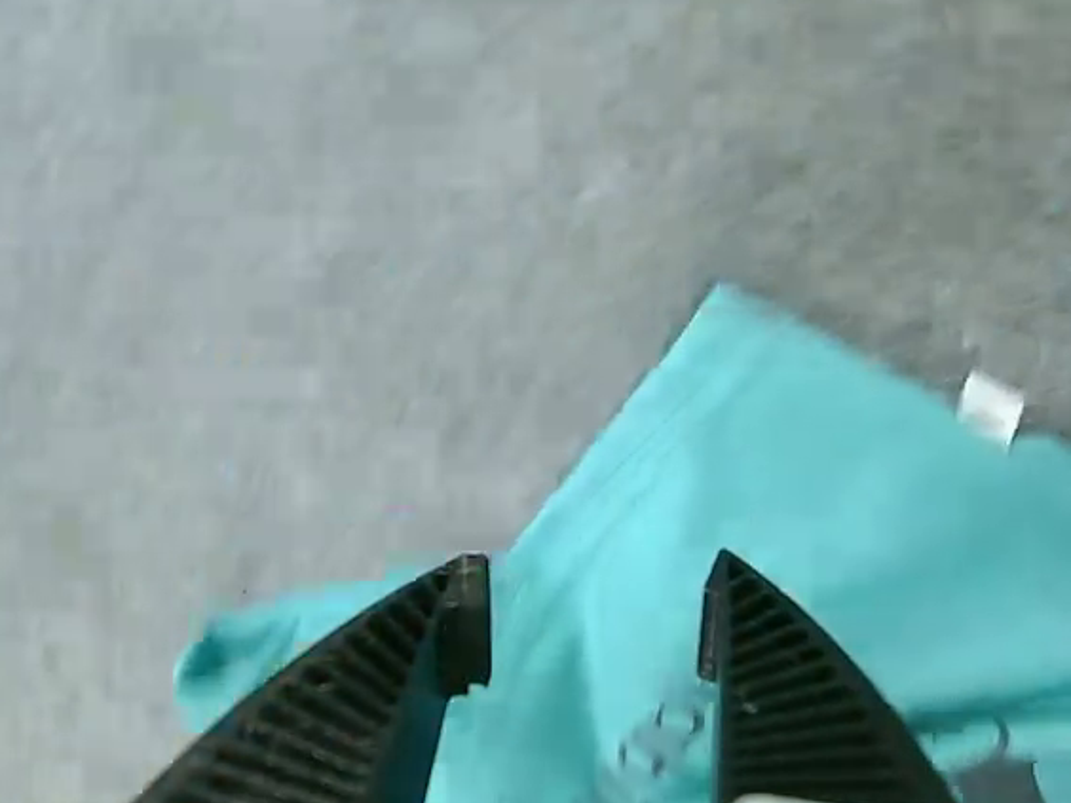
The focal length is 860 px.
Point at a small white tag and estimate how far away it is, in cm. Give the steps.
Position in the image: (990, 405)
Edges: (961, 393), (1019, 422)
Size in pixels = sqrt((1019 - 961)^2 + (422 - 393)^2) = 65 px
Actual size: about 1.6 cm
Depth = focal length * actual size / size in pixels = 860 * 1.6 / 65 = 21.2 cm
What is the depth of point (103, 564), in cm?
23.2
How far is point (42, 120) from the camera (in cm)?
19.6
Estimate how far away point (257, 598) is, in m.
0.233
